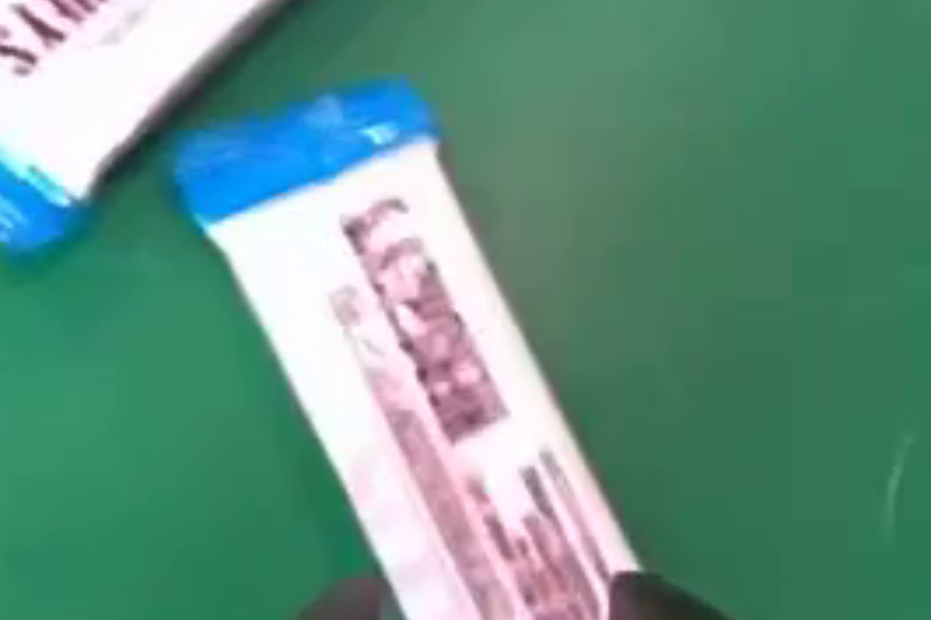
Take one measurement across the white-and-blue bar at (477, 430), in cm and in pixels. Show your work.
Actual size ≈ 2.8 cm
Edges: (348, 494), (555, 393)
Size in the image = √((555 − 348)² + (494 − 393)²) = 230 px
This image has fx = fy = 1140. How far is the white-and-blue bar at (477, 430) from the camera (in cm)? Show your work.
Distance from the camera = focal length × actual size / size in the image = 1140 × 2.8 / 230 = 13.9 cm
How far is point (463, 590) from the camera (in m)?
0.135
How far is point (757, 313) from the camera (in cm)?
15.4
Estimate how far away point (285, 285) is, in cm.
13.7
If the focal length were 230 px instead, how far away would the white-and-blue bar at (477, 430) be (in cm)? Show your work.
Distance from the camera = focal length × actual size / size in the image = 230 × 2.8 / 230 = 2.8 cm
